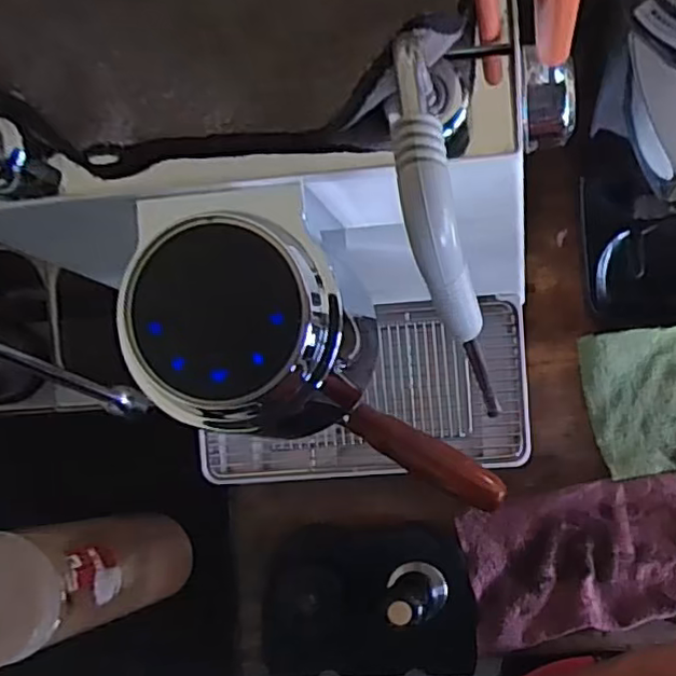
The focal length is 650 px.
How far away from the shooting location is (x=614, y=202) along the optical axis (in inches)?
21.65

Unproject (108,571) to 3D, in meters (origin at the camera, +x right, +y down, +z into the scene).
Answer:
(-0.171, 0.182, 0.520)

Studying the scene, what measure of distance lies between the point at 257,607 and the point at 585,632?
1.035 ft

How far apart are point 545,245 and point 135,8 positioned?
0.38m

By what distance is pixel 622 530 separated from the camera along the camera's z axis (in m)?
0.54

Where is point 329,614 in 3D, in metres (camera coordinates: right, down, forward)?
(-0.009, 0.258, 0.587)

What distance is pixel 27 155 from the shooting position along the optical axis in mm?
365

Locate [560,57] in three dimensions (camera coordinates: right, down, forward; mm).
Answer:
(109, -130, 328)

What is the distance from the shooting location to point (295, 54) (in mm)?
342

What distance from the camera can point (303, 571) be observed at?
57.8 centimetres

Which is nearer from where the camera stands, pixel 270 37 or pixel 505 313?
pixel 270 37

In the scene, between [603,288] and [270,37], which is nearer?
[270,37]

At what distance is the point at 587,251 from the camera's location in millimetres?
570

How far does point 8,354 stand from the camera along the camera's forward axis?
0.41 meters

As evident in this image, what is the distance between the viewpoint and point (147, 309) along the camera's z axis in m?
0.34

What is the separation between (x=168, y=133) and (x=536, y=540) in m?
0.43

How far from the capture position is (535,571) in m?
0.55

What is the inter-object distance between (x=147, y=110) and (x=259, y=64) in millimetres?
56

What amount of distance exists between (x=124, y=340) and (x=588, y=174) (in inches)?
15.66

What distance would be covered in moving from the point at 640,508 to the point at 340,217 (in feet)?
1.24
